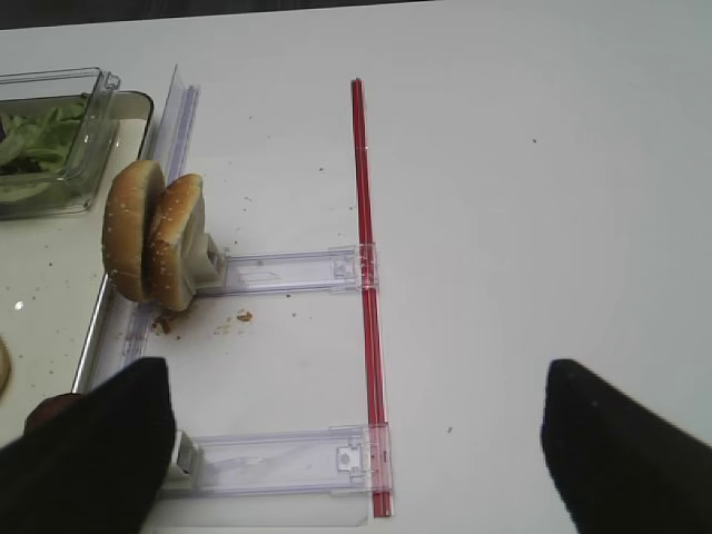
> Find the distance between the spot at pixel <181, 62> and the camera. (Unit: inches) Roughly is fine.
about 22 inches
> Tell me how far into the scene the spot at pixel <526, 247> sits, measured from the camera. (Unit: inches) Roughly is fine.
about 16 inches
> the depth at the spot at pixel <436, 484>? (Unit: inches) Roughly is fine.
about 12 inches
